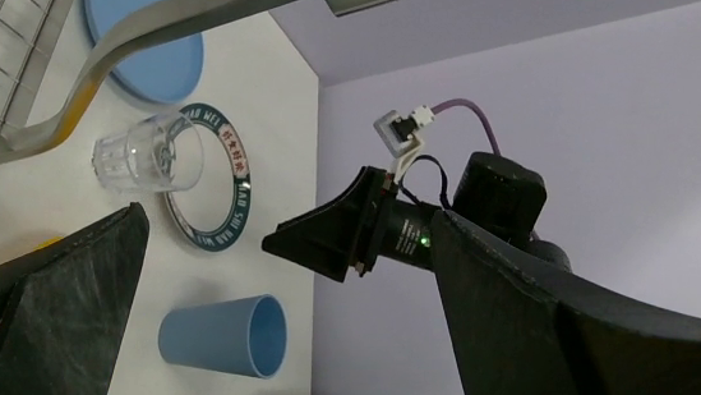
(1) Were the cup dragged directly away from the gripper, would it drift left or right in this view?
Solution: left
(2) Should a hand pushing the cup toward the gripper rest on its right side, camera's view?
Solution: no
